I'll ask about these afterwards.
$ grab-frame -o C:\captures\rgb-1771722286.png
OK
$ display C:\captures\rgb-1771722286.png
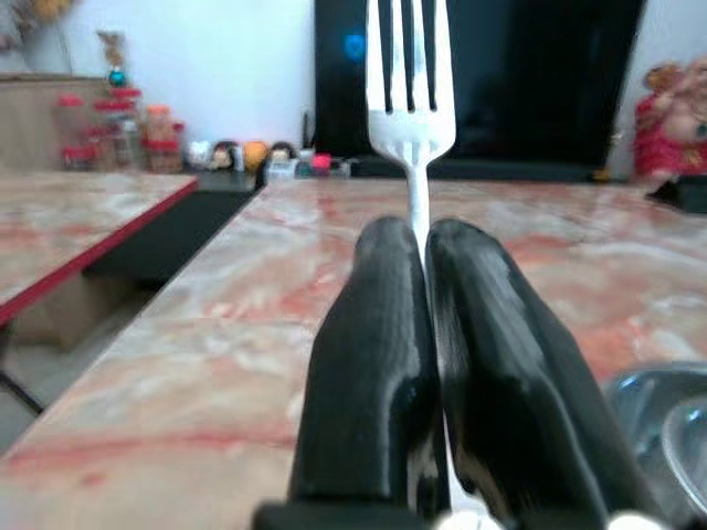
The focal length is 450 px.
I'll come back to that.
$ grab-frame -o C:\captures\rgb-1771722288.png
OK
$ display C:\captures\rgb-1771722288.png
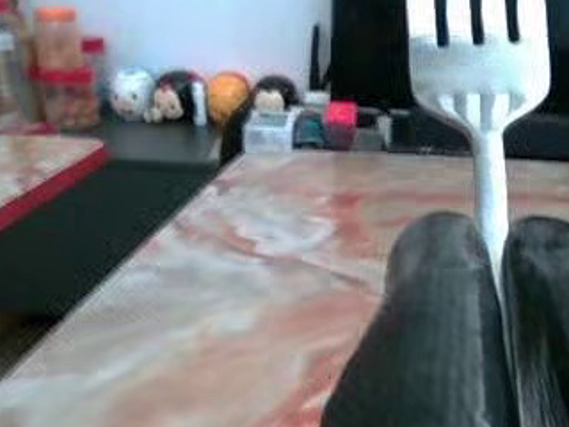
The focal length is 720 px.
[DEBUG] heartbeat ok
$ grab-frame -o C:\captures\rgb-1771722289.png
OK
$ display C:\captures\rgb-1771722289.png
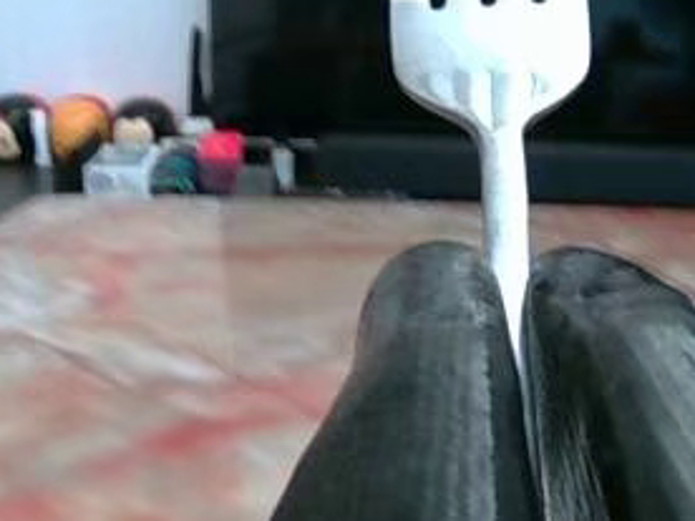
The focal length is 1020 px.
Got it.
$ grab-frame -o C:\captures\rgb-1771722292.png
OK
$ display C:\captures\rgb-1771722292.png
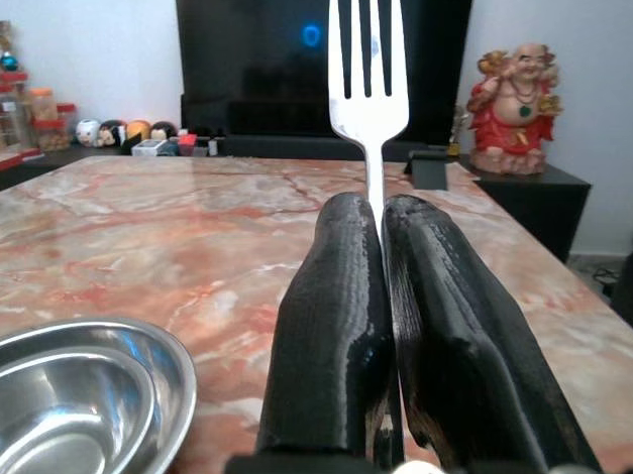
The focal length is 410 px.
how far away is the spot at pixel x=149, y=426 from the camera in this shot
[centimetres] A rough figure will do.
22cm.

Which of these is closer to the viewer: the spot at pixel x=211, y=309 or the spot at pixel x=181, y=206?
The spot at pixel x=211, y=309.

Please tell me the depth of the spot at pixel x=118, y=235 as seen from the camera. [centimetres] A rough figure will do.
54cm.

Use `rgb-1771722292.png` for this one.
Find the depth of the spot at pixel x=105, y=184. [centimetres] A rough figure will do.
75cm.

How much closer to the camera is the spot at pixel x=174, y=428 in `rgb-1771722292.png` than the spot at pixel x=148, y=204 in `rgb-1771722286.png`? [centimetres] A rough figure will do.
56cm.

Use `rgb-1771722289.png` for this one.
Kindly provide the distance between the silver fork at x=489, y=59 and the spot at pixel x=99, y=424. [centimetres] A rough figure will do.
39cm.

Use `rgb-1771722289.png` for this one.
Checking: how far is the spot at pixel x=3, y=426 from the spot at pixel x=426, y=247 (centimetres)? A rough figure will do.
41cm.

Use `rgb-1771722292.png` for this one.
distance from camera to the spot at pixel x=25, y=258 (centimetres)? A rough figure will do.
47cm.

